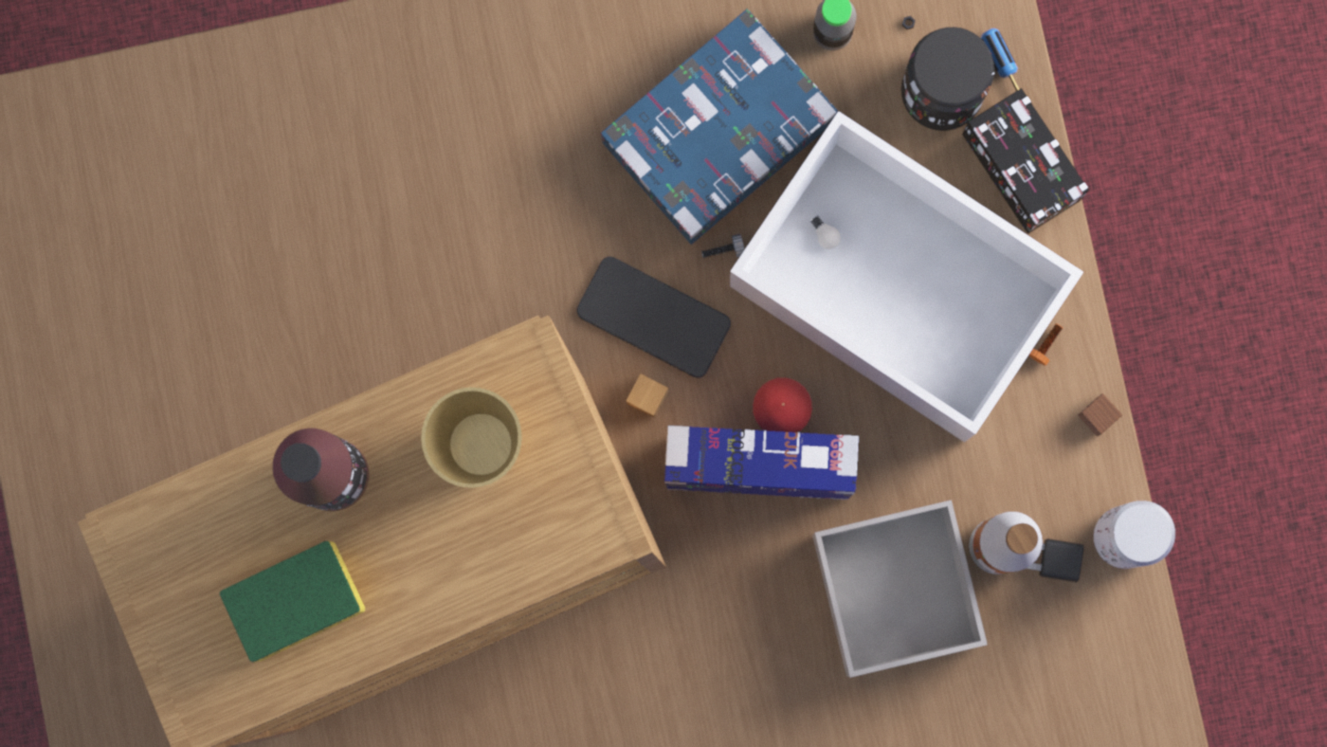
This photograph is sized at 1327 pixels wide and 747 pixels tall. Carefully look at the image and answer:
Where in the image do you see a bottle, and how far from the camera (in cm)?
[834,24], 271.3 cm

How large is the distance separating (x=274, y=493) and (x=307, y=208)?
666 mm

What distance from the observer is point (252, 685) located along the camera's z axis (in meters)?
2.186

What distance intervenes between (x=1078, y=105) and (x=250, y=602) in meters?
1.813

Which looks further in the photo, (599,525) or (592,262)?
(592,262)

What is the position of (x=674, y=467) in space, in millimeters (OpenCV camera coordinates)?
(11, 95, 2613)

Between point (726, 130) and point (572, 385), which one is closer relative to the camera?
point (572, 385)

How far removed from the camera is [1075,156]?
142.06 inches

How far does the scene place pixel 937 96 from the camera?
267.1cm

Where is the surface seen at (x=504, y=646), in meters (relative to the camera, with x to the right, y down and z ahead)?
(-0.168, 0.289, 2.753)

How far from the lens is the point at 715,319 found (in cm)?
277.4

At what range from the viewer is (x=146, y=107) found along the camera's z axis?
2.818 meters

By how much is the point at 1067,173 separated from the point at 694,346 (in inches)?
17.05

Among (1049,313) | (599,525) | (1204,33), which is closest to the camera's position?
(599,525)

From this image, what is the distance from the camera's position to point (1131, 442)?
276.0 cm

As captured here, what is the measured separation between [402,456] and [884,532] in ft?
2.368

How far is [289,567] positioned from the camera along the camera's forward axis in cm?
216.0

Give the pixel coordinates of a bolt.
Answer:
[1045, 346]

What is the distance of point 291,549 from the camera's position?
2.197 metres
